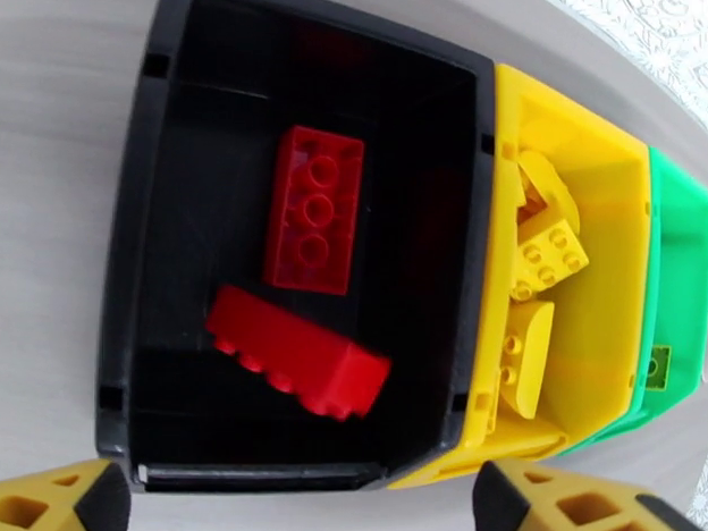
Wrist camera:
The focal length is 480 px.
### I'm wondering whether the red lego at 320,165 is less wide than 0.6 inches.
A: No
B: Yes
A

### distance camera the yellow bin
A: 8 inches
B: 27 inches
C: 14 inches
A

